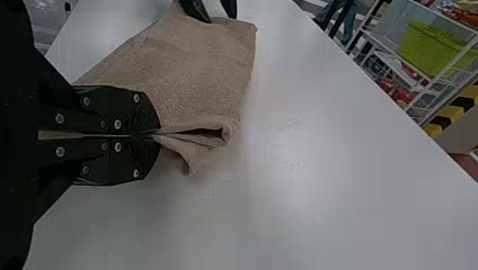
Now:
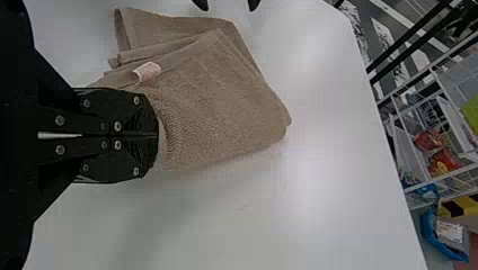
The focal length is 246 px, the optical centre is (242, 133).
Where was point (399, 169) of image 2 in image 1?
hidden
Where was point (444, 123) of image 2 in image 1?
[389, 70]
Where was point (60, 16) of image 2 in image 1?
[100, 33]
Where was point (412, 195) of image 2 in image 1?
hidden
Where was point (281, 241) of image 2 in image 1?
[333, 137]
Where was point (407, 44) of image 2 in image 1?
[332, 21]
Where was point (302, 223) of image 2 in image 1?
[339, 126]
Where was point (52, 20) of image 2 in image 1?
[97, 37]
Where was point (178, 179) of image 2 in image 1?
[247, 115]
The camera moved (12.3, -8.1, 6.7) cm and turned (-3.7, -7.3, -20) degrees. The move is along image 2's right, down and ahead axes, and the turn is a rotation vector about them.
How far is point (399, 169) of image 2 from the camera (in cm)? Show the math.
Match in image 1: hidden, so can't triangulate
Depth by eye ~ 163.0 cm
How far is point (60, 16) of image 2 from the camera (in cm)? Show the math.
Match in image 1: (100, 33)
Lens distortion: small
Without the rotation = (100, 33) rotated by (3.7, 7.3, 20) degrees = (178, -17)
Parallax in x = 178 - 60 = 118 px
Pixels from centre = 178 - 242 = -64 px
Depth = (focal length * move right - pixels from centre * move ahead) / parallax = (246 * 12.3 - (-64) * 6.7) / 118 = (3025.8 - (-428.8)) / 118 = 3454.6 / 118 = 29.3 cm
